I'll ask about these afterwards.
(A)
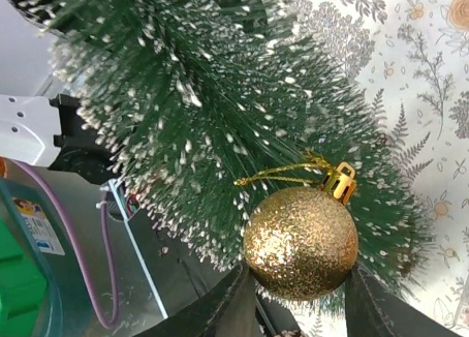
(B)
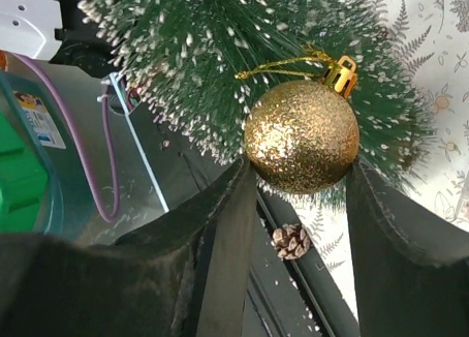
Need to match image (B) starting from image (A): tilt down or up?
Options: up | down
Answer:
down
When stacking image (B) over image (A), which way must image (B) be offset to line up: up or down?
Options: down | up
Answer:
down
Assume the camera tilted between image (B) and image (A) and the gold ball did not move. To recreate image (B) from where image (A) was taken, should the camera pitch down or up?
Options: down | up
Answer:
down
